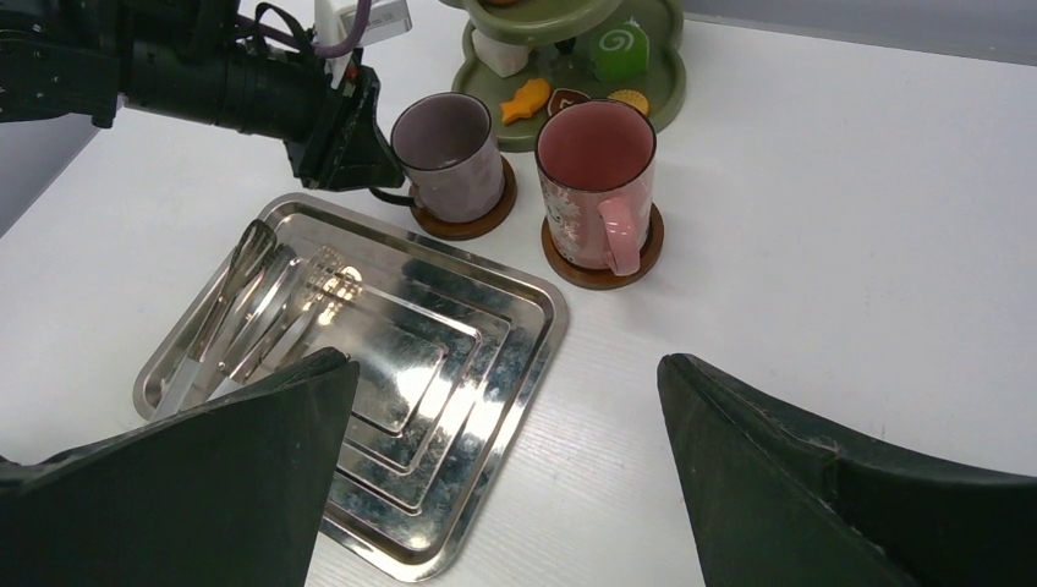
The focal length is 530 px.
Q1. From the green sweet at pixel (620,43), in which camera directions and by how much does the tray at pixel (448,323) lie? Left/right, up/down, forward/back please. [centimeters] Count right and up and forward as positive.
A1. -16.7, -28.3, -7.1

Q2. Is the width of the pink mug at pixel (596,141) too great for fingers that open to 4 cm? (Y/N)
A2. Y

Q3. From the tray at pixel (448,323) to the mauve mug at pixel (444,141): what is the 3D move in camera-relative left/right, up/down and forward/back? [centimeters] Count right and up and forward as positive.
A3. -0.2, 15.9, -0.9

Q4. Does the tray at pixel (448,323) need to move down or up in the image so that it reaches the pink mug at pixel (596,141)?
A4. up

